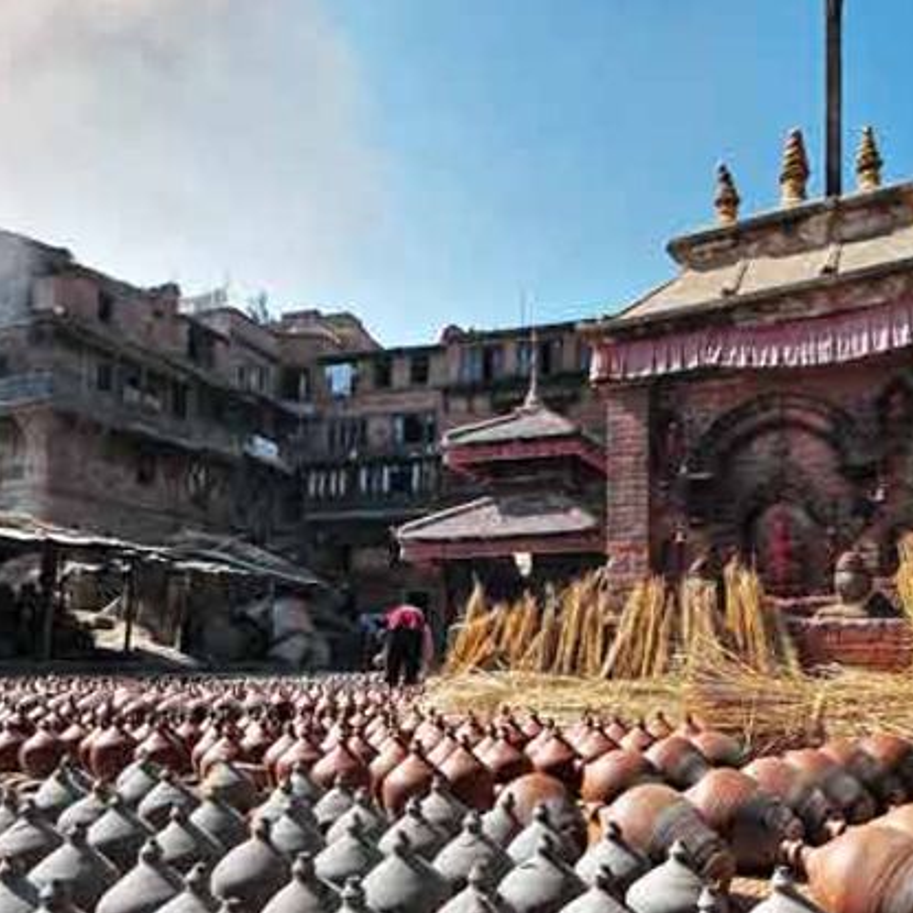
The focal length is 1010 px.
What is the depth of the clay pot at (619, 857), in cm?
317.1
